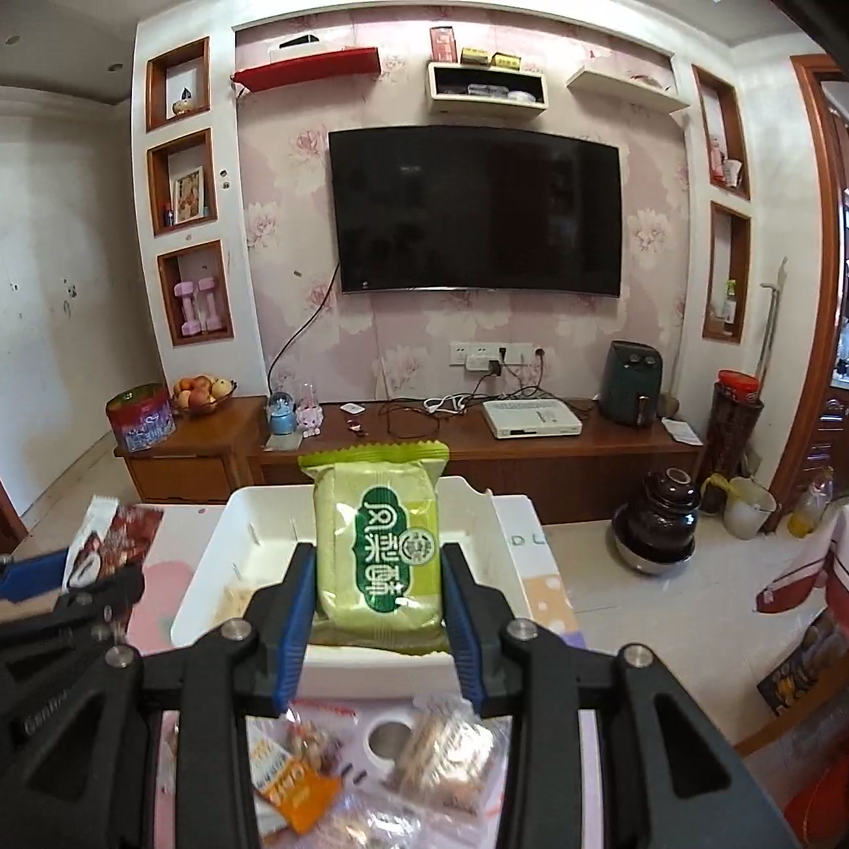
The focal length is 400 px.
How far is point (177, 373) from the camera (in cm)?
149.1
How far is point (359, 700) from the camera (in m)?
0.322
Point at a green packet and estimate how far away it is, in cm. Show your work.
Position in the image: (373, 494)
Edges: (317, 547), (439, 547)
Size in the image = 439 - 317 = 122 px
Real size: about 3.6 cm
Distance from the camera = focal length * real size / size in the image = 400 * 3.6 / 122 = 11.8 cm
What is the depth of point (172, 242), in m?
1.221
